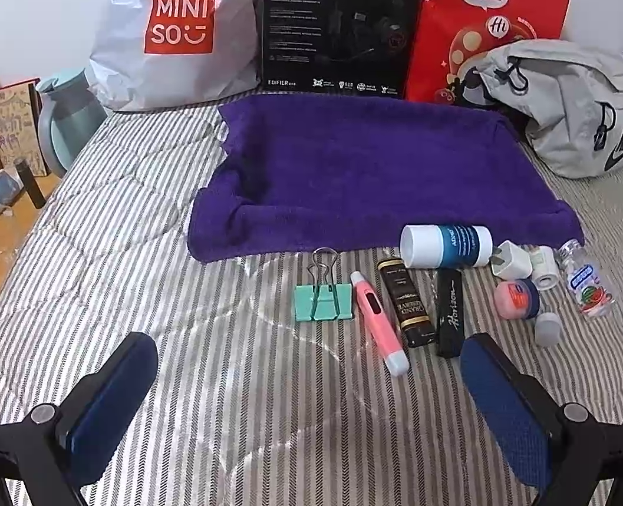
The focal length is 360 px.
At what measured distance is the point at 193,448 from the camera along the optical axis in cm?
19.7

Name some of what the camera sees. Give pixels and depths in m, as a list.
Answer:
- green clip [323,300]: 0.263 m
- black tube [451,311]: 0.260 m
- pink pen [378,323]: 0.249 m
- white shopping bag [183,11]: 0.328 m
- black box [342,17]: 0.400 m
- red paper bag [487,11]: 0.357 m

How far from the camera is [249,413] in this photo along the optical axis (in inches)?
8.45

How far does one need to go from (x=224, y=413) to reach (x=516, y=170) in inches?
15.63

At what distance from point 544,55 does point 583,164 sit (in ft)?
0.521

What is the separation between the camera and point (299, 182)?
355mm

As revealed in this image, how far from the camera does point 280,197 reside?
1.111 feet

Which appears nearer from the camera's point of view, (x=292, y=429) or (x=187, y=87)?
(x=292, y=429)

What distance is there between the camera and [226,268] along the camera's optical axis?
28.9 centimetres

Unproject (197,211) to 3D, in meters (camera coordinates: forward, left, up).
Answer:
(0.270, 0.088, 0.031)

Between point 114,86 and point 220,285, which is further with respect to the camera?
point 114,86

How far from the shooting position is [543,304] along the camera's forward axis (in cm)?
27.7

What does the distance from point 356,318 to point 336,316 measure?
1.5 cm

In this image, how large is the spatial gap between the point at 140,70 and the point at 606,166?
0.662 m

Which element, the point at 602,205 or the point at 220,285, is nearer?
the point at 220,285

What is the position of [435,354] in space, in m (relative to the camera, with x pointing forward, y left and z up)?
(0.248, -0.090, -0.075)

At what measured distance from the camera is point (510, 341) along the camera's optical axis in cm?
25.4

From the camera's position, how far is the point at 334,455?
0.657 feet
